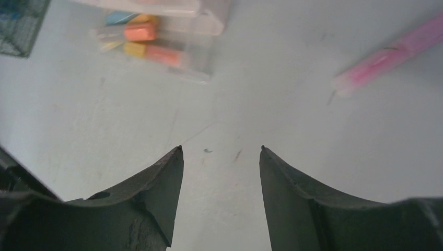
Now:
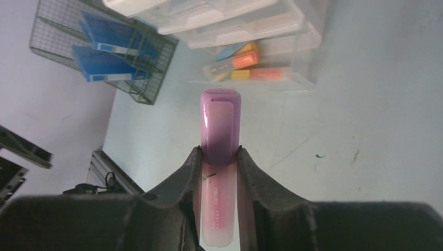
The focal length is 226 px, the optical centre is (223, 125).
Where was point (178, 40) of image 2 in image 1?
out of view
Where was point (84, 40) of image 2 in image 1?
out of view
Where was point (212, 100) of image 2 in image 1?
moved
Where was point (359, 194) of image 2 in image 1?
[235, 189]
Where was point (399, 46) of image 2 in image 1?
[288, 56]
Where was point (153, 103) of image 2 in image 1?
[27, 56]
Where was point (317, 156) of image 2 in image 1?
[206, 150]
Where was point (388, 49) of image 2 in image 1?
[279, 56]
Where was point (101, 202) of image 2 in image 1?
on the gripper
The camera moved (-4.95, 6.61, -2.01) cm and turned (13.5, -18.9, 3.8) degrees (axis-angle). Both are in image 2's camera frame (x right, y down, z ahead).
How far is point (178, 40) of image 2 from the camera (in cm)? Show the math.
In image 1: out of view, so can't triangulate
Estimated depth ≈ 58.9 cm
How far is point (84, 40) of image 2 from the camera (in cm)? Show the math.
In image 1: out of view, so can't triangulate
Estimated depth ≈ 71.5 cm
